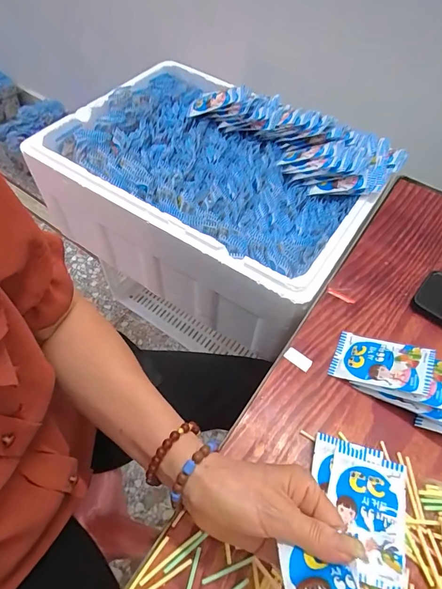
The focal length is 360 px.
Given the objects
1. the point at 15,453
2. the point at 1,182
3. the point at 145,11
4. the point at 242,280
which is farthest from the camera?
the point at 145,11

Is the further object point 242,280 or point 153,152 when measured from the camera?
point 153,152

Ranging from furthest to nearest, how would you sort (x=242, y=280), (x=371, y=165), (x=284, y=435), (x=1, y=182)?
(x=371, y=165) → (x=242, y=280) → (x=284, y=435) → (x=1, y=182)

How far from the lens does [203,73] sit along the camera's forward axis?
0.804m

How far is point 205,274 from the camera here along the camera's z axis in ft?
1.848

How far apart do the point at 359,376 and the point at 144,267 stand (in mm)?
427

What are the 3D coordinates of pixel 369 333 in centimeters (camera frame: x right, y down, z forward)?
(19.3, 5.1, 46.5)

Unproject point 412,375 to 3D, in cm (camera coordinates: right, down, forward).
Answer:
(20.8, 8.8, 38.9)

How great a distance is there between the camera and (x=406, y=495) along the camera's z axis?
0.347 metres

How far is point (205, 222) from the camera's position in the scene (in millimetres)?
570

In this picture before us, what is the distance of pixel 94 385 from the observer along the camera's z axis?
1.044 ft

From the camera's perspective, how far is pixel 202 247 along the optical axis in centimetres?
52.2

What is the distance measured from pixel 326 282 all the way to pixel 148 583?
38.8 centimetres

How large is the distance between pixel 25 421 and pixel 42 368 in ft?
0.153

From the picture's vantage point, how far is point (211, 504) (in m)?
0.259

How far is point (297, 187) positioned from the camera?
0.639 meters

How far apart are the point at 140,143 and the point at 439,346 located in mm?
623

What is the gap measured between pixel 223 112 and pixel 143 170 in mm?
229

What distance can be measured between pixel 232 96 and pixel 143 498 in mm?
944

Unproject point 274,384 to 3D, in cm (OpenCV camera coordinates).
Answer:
(6.2, 10.5, 41.8)

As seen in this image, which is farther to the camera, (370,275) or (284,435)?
(370,275)

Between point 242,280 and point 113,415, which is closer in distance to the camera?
point 113,415

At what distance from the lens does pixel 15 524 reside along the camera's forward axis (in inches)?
12.94
